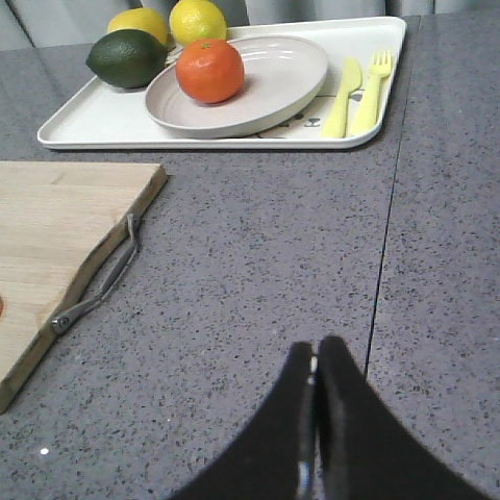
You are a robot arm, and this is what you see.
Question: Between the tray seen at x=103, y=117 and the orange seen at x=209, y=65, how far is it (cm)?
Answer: 15.3 cm

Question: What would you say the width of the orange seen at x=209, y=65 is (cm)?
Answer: 7.0 cm

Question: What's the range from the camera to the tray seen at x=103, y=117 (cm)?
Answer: 58.5 cm

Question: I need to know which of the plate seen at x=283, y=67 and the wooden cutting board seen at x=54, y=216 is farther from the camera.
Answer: the plate

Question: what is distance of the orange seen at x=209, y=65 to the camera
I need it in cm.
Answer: 52.1 cm

